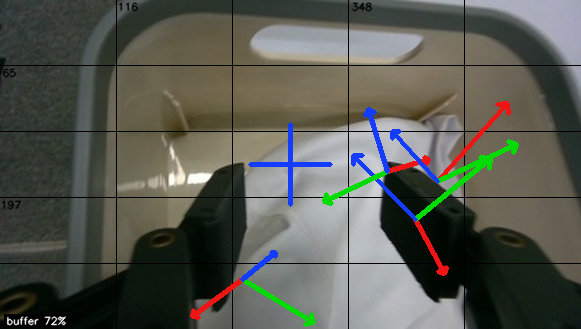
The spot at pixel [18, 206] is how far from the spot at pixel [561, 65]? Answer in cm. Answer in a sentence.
Going straight from the spot at pixel [561, 65] to the spot at pixel [18, 206] covers 102.6 cm.
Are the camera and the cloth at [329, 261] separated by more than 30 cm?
No.
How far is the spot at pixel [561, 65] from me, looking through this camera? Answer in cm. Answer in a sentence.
The distance between the lens and the spot at pixel [561, 65] is 13.2 cm.
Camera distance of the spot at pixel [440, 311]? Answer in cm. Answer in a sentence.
From where the picture was taken, the spot at pixel [440, 311] is about 17.4 cm away.
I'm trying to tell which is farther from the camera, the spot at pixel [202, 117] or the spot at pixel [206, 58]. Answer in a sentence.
As for the spot at pixel [202, 117] and the spot at pixel [206, 58], the farther away is the spot at pixel [202, 117].
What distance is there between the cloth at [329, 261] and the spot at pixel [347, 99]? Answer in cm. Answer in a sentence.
As the crow flies, the cloth at [329, 261] to the spot at pixel [347, 99] is 9.4 cm.
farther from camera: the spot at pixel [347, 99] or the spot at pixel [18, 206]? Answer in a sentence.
Checking the spot at pixel [347, 99] against the spot at pixel [18, 206], the farther from the camera turns out to be the spot at pixel [18, 206].
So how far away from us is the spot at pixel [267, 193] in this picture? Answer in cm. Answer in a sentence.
The spot at pixel [267, 193] sits 16.1 cm from the camera.
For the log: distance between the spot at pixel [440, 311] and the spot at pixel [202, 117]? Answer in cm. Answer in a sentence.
distance from the spot at pixel [440, 311] to the spot at pixel [202, 117] is roughly 18.0 cm
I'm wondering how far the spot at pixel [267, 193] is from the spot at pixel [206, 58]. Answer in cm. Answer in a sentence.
Taking depth into account, the spot at pixel [206, 58] and the spot at pixel [267, 193] are 7.4 cm apart.
